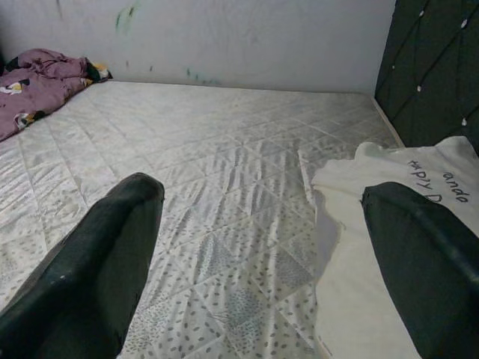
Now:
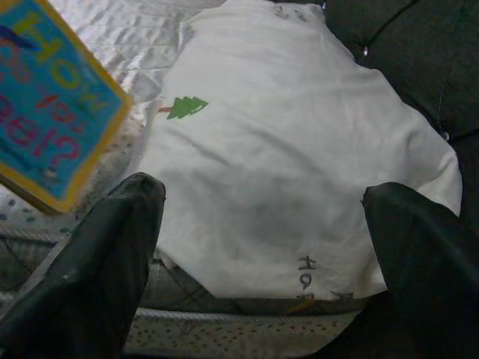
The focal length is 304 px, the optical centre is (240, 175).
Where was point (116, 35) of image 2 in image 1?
[250, 199]
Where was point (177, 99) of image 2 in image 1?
out of view
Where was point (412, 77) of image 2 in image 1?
out of view
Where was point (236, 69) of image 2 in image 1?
hidden
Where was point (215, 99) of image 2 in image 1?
out of view
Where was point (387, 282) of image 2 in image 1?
on the gripper
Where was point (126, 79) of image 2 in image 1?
[271, 264]
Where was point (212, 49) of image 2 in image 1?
[371, 278]
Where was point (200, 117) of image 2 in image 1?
out of view
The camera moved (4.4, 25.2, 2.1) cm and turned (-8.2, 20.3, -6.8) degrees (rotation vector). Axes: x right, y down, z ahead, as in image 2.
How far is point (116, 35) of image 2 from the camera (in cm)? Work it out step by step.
In image 1: (250, 199)
Lens distortion: small
Without the rotation = (250, 199) rotated by (8.2, -20.3, 6.8) degrees = (138, 150)
Parallax in y = 150 - 35 = 115 px
Pixels from centre = 150 - 175 = -25 px
Depth = (focal length * move down - pixels from centre * move ahead) / parallax = (304 * 25.2 - (-25) * 2.1) / 115 = (7660.8 - (-52.5)) / 115 = 7713.3 / 115 = 67.1 cm
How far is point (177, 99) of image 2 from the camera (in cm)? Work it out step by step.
In image 1: out of view, so can't triangulate
Depth by eye ≈ 34.4 cm
